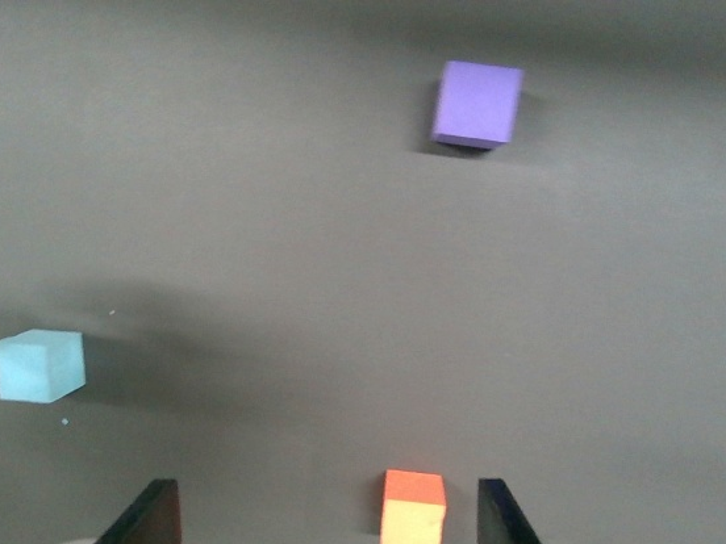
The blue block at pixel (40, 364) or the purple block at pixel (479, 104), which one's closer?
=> purple block
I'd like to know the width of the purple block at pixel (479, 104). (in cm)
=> 6.8
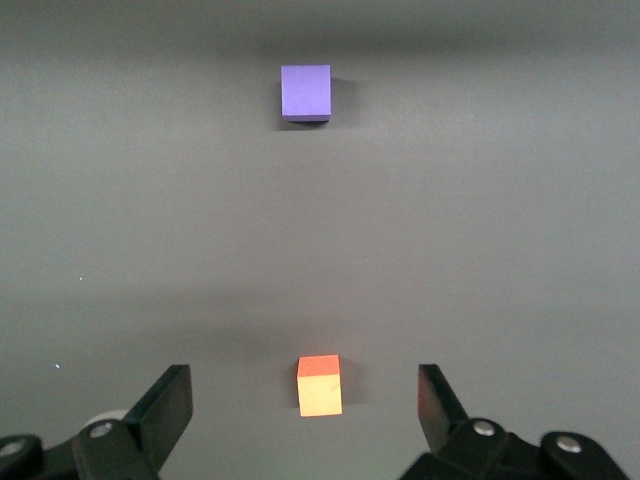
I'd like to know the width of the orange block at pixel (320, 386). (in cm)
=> 6.3
